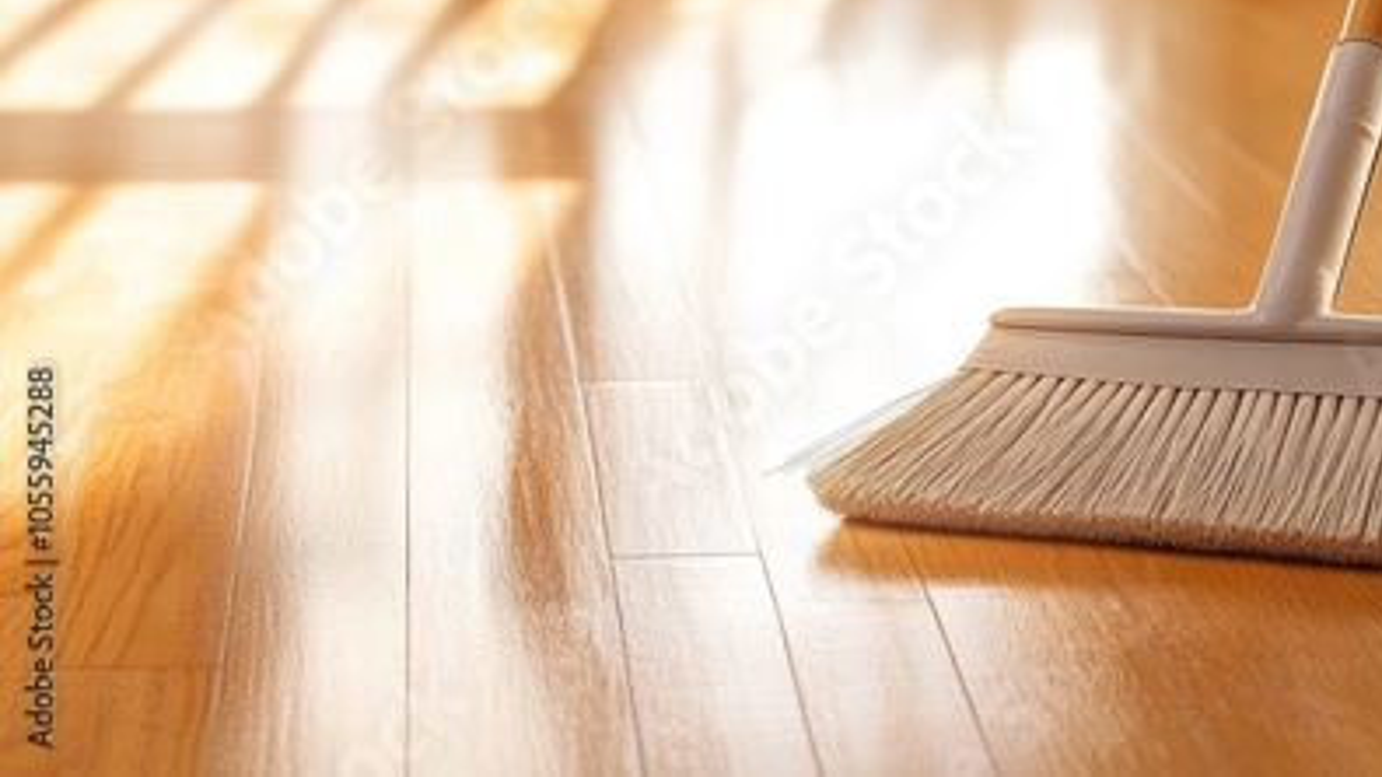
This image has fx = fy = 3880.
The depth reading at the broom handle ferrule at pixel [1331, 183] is 1.5 m.
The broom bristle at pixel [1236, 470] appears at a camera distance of 1.4 m.
